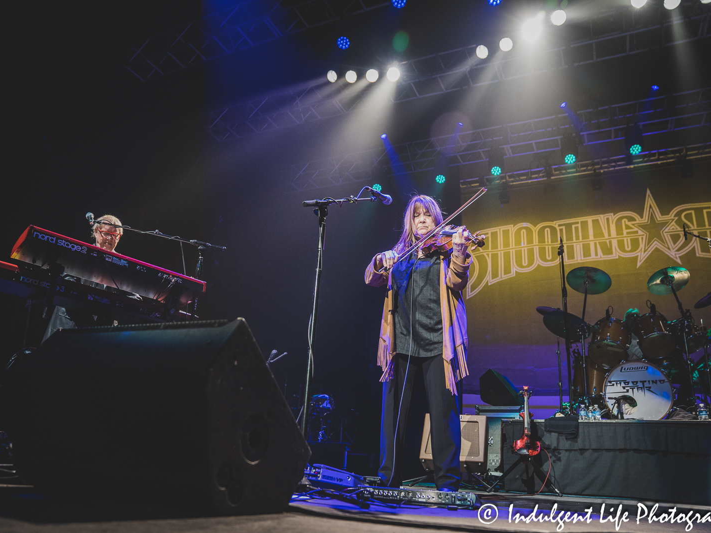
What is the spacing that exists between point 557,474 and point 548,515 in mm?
1374

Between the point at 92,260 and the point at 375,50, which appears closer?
the point at 92,260

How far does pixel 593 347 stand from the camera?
5.45 m

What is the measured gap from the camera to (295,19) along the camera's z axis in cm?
606

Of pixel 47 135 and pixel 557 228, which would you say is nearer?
pixel 47 135

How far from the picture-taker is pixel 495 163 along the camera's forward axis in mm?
7883

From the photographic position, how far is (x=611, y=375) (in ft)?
16.4

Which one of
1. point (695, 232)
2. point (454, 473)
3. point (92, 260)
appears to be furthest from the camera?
point (695, 232)

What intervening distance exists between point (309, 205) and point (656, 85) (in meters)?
5.98

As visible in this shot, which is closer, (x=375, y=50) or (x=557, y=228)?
(x=375, y=50)

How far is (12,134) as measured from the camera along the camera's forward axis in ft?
16.2

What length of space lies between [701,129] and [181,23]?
25.9 ft

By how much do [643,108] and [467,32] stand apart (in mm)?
3047

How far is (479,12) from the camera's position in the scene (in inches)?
229

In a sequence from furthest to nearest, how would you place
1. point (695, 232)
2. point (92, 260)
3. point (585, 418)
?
point (695, 232) → point (585, 418) → point (92, 260)

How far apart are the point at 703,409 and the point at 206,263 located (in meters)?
7.46

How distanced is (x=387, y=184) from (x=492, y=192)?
6.14 ft

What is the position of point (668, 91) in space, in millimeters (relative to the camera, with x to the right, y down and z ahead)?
(4378, -2453, 6689)

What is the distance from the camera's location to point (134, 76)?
21.4ft

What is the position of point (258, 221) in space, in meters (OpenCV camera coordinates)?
(-1.87, -0.86, 9.01)

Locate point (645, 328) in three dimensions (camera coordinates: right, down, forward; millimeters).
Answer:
(3310, 714, 5462)

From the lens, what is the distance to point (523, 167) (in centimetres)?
850

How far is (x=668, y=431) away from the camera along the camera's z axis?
3.51 metres
